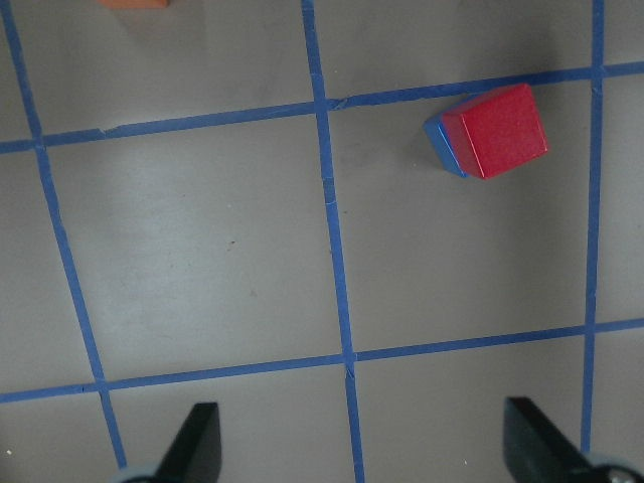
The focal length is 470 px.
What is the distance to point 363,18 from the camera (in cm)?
37.9

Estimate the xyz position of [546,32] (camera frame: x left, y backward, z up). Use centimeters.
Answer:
(-18.4, -38.4, 17.2)

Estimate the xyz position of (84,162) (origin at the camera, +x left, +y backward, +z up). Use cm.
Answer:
(20.7, -40.4, 6.8)

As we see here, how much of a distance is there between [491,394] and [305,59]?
1.194 feet

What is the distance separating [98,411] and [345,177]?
0.336 m

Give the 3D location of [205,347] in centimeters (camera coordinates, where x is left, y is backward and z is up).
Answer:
(11.4, -45.0, -10.2)

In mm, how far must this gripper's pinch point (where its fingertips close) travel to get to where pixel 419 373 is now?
320

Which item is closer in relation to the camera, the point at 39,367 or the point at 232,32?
the point at 232,32

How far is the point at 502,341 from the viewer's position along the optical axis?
1.489ft

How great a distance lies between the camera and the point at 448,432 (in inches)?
18.82

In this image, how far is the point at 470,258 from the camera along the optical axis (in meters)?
0.432

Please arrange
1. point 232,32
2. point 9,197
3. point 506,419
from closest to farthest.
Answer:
1. point 506,419
2. point 232,32
3. point 9,197

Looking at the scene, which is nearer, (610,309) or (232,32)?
(232,32)

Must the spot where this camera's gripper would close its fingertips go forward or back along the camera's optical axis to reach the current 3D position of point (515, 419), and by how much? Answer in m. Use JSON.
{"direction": "back", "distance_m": 0.025}

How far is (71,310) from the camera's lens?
43.8 cm

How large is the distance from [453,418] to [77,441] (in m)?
0.381

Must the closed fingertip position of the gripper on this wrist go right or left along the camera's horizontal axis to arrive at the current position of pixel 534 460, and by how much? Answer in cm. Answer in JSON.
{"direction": "right", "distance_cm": 4.4}

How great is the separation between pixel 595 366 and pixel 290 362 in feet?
0.990

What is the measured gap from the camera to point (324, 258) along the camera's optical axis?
429 millimetres

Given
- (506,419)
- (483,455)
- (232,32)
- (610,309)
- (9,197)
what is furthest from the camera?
(483,455)

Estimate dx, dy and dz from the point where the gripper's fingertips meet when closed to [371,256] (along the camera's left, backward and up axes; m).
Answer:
(-0.032, -0.270, 0.044)

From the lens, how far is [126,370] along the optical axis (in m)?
0.454

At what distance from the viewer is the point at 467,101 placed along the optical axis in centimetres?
36.7

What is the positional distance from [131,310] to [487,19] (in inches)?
15.86

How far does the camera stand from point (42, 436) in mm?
471

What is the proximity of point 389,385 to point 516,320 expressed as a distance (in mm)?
138

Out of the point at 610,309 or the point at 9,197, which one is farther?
the point at 610,309
